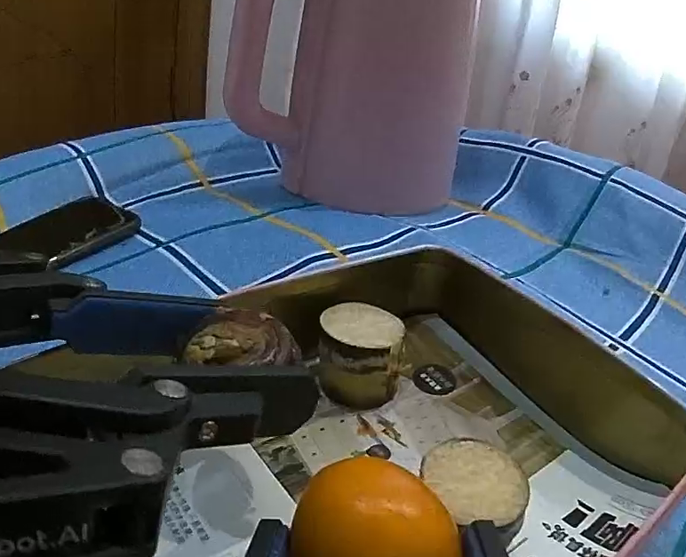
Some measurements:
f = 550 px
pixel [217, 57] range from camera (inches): 38.9
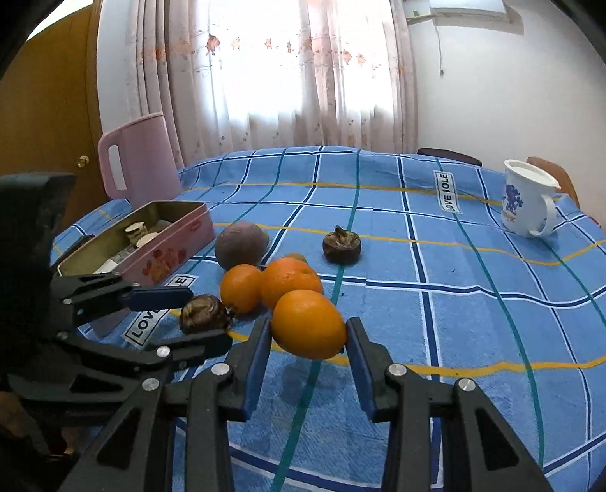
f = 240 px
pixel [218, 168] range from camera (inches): 20.4
